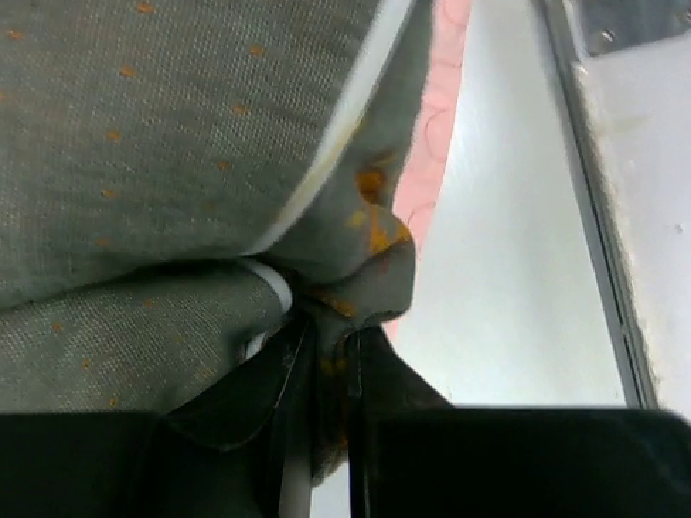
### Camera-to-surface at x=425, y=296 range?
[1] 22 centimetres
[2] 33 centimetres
2

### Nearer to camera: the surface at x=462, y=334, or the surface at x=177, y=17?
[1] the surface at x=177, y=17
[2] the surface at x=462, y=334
1

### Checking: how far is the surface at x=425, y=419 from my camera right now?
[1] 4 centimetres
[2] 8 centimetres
1

